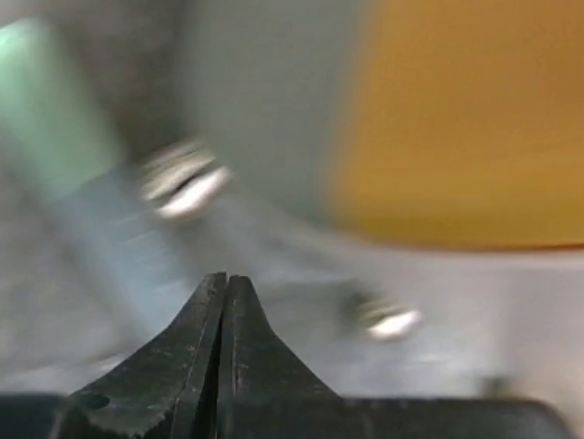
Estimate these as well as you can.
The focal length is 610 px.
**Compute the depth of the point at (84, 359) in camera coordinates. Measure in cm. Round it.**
17 cm

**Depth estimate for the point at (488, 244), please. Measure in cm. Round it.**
10 cm

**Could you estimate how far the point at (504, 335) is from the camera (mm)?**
393 mm

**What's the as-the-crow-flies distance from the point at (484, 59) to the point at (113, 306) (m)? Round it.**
0.13 m

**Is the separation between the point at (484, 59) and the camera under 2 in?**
nope

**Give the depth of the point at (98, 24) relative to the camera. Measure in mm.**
187 mm

